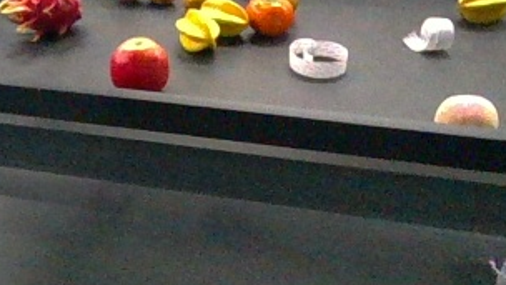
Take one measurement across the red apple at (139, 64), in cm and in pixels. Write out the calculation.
Actual span ~ 9.0 cm
Edges: (110, 64), (168, 64)
Span in the image = 168 - 110 = 58 px
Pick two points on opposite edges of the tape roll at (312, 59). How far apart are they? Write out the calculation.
Actual span ~ 9.2 cm
Edges: (290, 59), (347, 59)
Span in the image = 347 - 290 = 57 px
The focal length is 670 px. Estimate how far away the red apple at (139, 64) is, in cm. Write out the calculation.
Distance = focal length * actual span / span in the image = 670 * 9.0 / 58 = 104.0 cm
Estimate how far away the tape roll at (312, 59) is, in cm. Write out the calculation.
Distance = focal length * actual span / span in the image = 670 * 9.2 / 57 = 108.1 cm
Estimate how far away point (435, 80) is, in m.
1.08
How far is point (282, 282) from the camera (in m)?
0.69
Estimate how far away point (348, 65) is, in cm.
113.3
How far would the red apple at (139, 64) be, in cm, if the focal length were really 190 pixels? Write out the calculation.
Distance = focal length * actual span / span in the image = 190 * 9.0 / 58 = 29.5 cm
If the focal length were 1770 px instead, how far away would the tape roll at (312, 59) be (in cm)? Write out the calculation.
Distance = focal length * actual span / span in the image = 1770 * 9.2 / 57 = 285.7 cm
